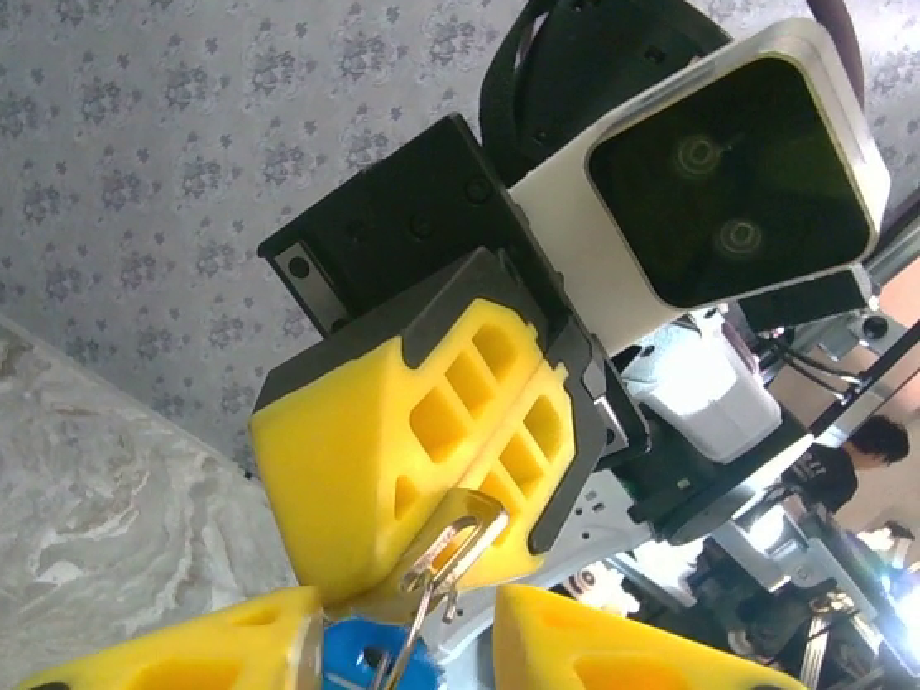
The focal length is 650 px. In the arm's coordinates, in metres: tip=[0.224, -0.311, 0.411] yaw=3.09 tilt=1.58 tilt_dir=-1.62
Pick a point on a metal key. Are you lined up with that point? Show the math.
Metal key: pixel (482, 503)
Going straight down, the gripper lands at: (407, 620)
Gap right in the image ≈ 0.000 m
Gap up in the image ≈ 0.010 m
Image right, in the arm's axes = (cos(yaw), sin(yaw)) = (cos(3.09), sin(3.09)) = (-0.999, 0.052)
Image up, in the arm's axes = (-sin(yaw), cos(yaw)) = (-0.052, -0.999)
Move = gap right * image right + gap up * image up = 0.000 * (-0.999, 0.052) + 0.010 * (-0.052, -0.999) = (-0.001, -0.010) m
New position = tip + move = (0.224, -0.311) + (-0.001, -0.010) = (0.223, -0.321) m
Distance to move = sqrt((-0.001)^2 + (-0.010)^2) = 0.010 m
Lined up (within 0.02 m)? 0.010 < 0.02, so yes
